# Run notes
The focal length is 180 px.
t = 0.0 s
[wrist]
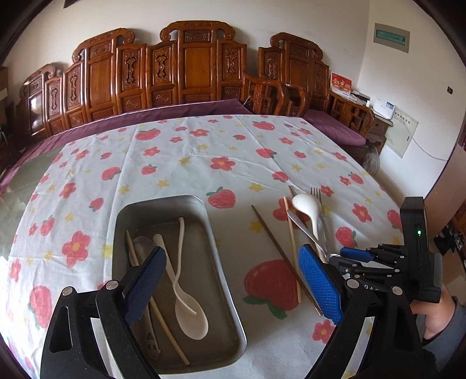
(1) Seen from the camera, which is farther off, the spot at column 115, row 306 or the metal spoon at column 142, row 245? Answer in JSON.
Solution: {"result": "metal spoon at column 142, row 245"}
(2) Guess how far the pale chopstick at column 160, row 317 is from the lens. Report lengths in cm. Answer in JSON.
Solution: {"result_cm": 16.1}
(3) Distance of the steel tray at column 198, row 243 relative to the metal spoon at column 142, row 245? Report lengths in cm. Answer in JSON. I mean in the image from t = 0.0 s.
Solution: {"result_cm": 7.9}
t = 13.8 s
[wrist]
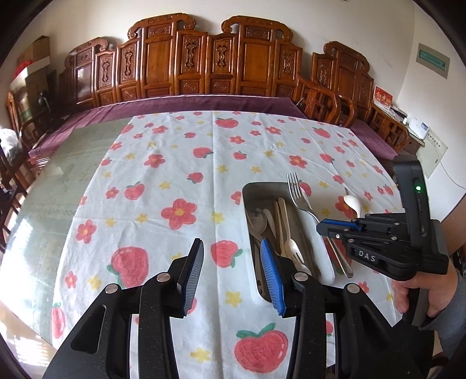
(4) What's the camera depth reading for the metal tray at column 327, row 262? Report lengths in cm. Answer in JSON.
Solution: {"result_cm": 23.6}
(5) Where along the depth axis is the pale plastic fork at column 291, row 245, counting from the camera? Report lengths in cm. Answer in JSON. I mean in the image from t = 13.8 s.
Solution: {"result_cm": 27.8}
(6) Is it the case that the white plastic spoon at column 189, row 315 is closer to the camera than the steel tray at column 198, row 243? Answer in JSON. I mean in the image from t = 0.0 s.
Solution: {"result": true}
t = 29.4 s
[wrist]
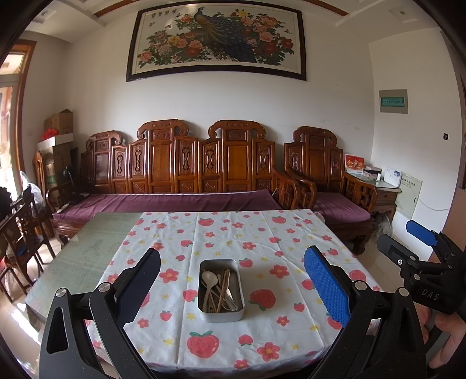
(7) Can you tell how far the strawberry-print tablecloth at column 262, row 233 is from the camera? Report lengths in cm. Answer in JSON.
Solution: {"result_cm": 81.3}
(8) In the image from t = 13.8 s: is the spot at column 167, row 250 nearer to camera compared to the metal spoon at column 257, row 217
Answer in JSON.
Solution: {"result": true}
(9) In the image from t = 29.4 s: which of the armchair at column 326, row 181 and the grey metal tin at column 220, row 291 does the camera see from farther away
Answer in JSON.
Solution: {"result": "armchair"}
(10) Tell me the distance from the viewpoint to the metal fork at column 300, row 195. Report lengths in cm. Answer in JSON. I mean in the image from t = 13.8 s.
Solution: {"result_cm": 31.3}
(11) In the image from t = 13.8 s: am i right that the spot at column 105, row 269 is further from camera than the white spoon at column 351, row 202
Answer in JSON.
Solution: {"result": false}
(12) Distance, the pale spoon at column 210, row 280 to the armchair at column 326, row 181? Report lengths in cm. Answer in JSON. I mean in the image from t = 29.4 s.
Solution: {"result_cm": 162.0}
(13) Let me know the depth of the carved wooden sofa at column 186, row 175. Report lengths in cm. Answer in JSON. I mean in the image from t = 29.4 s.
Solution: {"result_cm": 158.3}
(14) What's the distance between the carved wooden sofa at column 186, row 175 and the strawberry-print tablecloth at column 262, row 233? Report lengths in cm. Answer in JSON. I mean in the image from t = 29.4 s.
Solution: {"result_cm": 101.9}
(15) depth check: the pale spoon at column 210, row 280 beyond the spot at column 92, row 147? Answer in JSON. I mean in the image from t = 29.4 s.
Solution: {"result": false}
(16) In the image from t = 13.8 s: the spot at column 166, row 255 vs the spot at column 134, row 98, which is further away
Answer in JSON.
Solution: {"result": "spot at column 134, row 98"}
